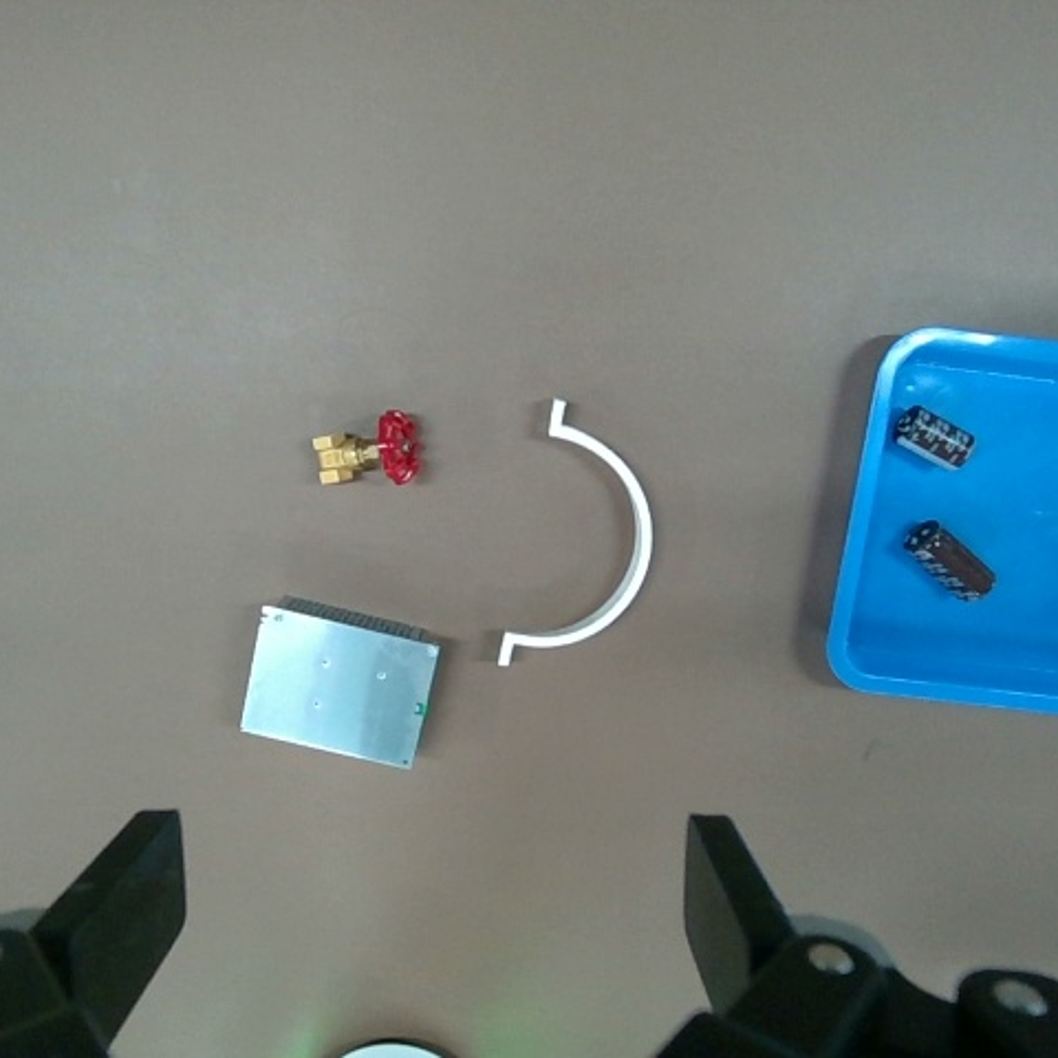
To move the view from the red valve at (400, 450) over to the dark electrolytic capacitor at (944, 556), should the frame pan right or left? right
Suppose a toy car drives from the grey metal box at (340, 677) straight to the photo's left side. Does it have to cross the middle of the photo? no
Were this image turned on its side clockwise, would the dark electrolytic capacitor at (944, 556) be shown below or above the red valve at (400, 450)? below
